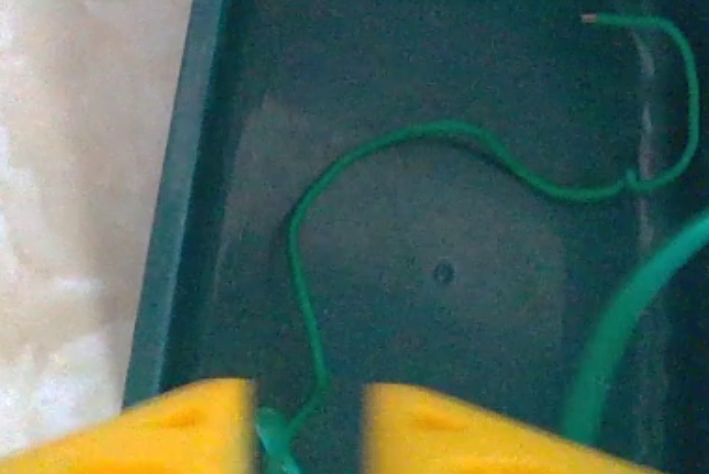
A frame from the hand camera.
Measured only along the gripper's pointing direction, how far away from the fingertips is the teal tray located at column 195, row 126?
Roughly 5.7 cm
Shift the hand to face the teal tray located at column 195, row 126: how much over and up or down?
Left: 2.1 cm / up: 1.5 cm
